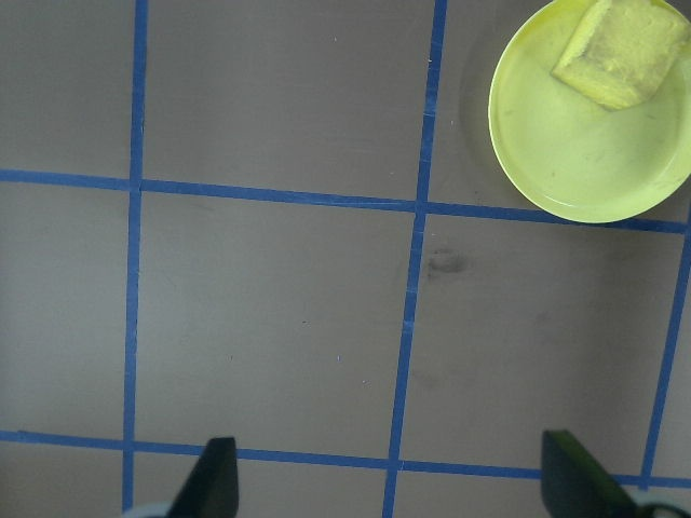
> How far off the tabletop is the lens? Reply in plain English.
The lens's height over the tabletop is 43.1 centimeters.
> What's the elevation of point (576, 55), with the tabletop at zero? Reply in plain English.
Relative to the tabletop, the height of point (576, 55) is 1.9 centimeters.
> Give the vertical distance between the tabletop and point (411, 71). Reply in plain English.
Point (411, 71) is 0.0 centimeters above the tabletop.
